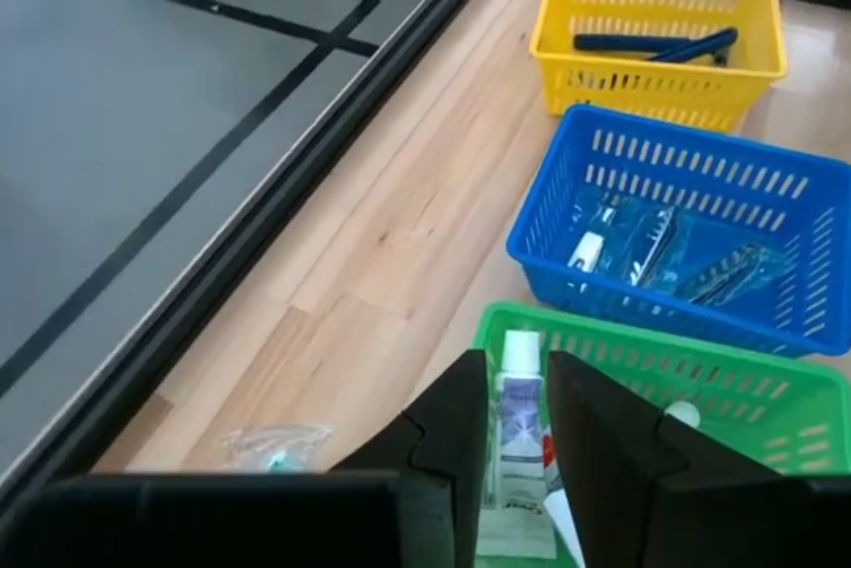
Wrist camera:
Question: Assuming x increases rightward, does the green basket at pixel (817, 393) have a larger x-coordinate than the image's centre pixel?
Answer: yes

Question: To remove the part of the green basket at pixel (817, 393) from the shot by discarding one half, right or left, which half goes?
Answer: right

